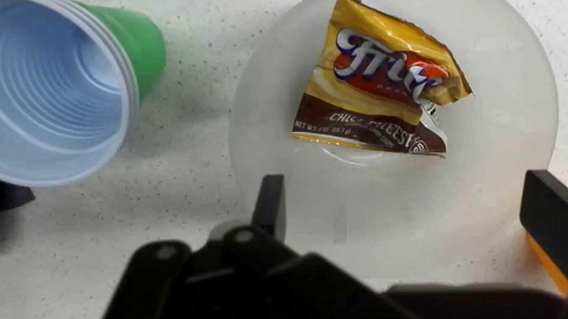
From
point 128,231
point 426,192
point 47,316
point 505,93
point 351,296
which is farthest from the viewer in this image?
point 47,316

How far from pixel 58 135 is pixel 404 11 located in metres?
0.210

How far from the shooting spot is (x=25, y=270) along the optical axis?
406 mm

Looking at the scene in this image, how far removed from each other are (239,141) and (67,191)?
0.539ft

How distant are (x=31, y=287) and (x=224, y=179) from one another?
202 millimetres

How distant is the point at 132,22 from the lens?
264 millimetres

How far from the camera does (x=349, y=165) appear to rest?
0.357 metres

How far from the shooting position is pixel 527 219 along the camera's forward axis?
15.1cm

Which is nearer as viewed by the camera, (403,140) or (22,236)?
(403,140)

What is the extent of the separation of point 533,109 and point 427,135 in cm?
6.9

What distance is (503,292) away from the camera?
3.65 inches

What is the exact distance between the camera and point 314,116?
1.006ft

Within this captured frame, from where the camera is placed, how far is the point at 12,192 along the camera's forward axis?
37.0 cm

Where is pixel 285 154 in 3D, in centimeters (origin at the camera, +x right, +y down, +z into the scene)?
(0.2, -0.4, 34.8)

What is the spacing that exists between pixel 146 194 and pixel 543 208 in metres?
0.309

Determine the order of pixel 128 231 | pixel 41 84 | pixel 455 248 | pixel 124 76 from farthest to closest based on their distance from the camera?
pixel 128 231
pixel 455 248
pixel 41 84
pixel 124 76

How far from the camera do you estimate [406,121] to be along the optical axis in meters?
0.299

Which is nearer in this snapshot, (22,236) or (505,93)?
(505,93)

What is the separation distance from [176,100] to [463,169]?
0.735 ft

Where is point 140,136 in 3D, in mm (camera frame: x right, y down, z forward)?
(-112, -18, 357)

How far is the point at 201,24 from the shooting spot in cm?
32.2

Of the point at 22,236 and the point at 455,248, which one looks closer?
the point at 455,248

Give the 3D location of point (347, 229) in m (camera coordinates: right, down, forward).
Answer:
(0.052, 0.056, 0.357)
